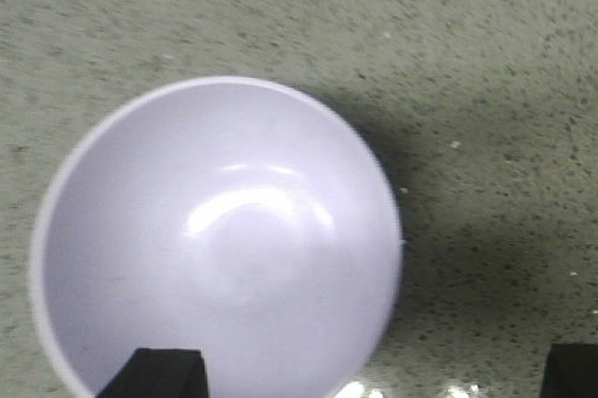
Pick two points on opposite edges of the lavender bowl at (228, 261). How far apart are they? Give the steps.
Real size ≈ 13.4 cm
Edges: (46, 192), (387, 322)
Apparent size = √((387 − 46)² + (322 − 192)²) = 365 px
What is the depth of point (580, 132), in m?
0.273
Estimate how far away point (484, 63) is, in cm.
27.9
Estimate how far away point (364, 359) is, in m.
0.209
